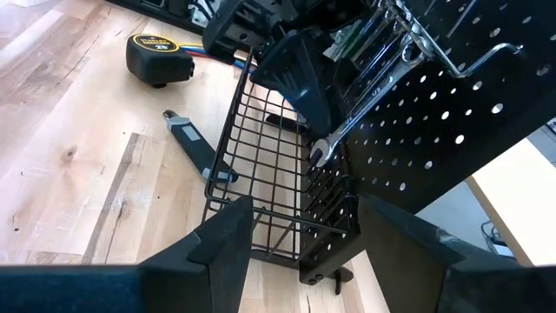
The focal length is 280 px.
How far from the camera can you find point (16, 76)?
34.8 centimetres

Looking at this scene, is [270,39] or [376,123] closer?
[270,39]

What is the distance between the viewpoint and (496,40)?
0.170m

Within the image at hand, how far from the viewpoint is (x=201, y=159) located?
1.195 ft

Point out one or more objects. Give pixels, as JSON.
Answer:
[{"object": "black wire basket", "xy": [260, 174]}]

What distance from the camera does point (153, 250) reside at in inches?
11.17

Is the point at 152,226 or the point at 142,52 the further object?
the point at 142,52

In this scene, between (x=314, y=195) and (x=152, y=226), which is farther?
(x=314, y=195)

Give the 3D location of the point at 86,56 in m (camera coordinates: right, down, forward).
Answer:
(-0.290, -0.152, 0.420)

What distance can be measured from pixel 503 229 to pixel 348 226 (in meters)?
0.709

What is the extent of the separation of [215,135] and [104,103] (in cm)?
15.2

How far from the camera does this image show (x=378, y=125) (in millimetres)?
265

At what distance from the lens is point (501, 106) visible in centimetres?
15.4

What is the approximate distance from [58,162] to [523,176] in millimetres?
1256

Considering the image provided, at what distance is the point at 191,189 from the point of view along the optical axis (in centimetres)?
34.9

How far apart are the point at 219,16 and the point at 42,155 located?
0.818ft

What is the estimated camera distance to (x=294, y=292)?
0.319 meters

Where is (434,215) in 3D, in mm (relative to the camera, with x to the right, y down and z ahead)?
(1030, 379, 1849)
